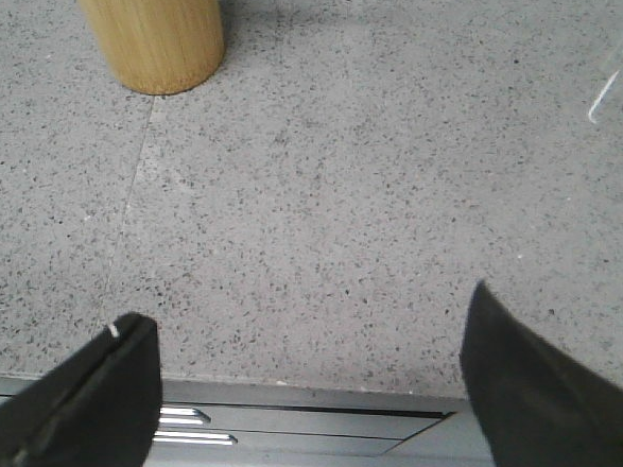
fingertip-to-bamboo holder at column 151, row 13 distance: 9 inches.
